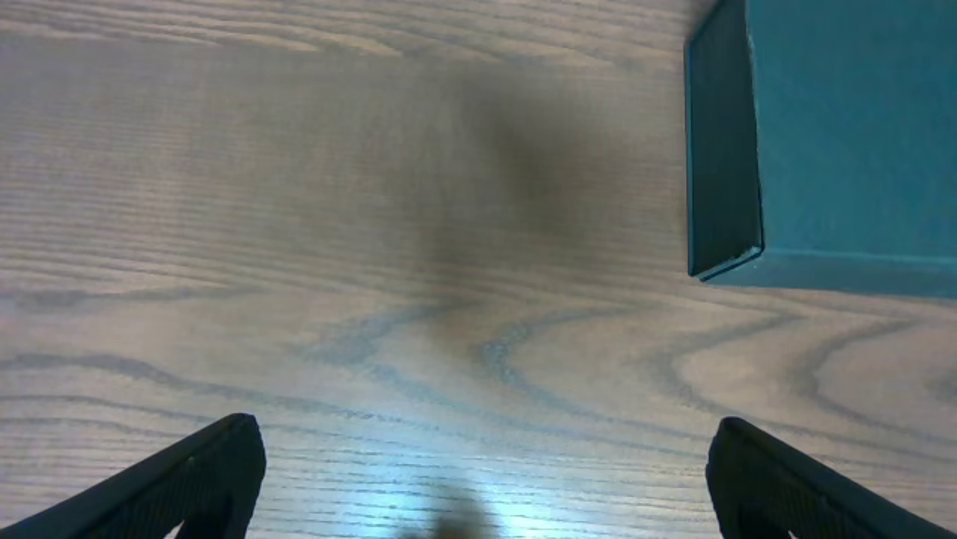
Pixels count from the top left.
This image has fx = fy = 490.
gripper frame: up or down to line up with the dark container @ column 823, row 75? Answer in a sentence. It's up.
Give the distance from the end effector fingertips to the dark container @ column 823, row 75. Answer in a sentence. It measures 0.297 meters.
